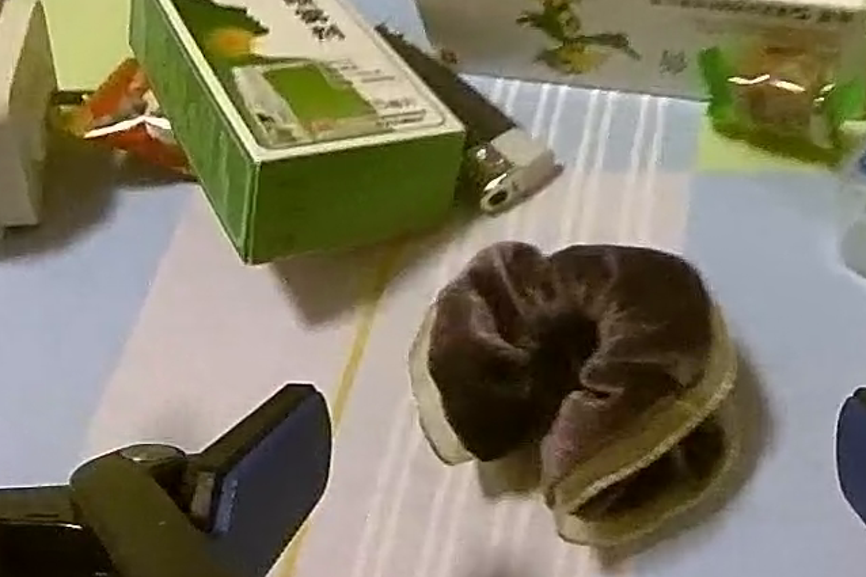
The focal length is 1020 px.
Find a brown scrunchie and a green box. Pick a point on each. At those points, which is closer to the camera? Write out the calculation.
Brown scrunchie: at (596, 357), depth ~ 19.2 cm
Green box: at (316, 143), depth ~ 22.6 cm
Compare the depths: 19.2 < 22.6
Closer: brown scrunchie
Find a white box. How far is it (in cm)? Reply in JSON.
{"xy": [566, 2], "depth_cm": 26.4}
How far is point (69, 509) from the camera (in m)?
0.082
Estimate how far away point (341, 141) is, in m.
0.229
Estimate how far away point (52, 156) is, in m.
0.303
